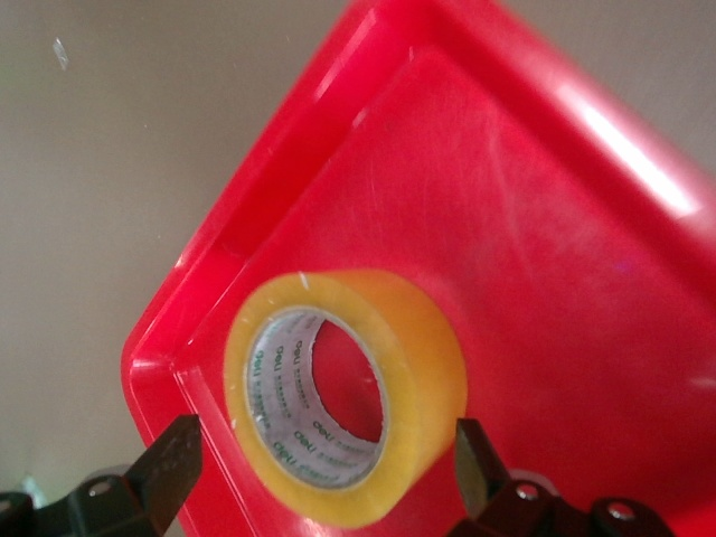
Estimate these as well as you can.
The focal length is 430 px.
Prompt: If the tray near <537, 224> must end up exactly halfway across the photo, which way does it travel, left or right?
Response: left

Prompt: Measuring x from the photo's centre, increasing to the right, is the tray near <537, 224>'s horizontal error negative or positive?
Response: positive

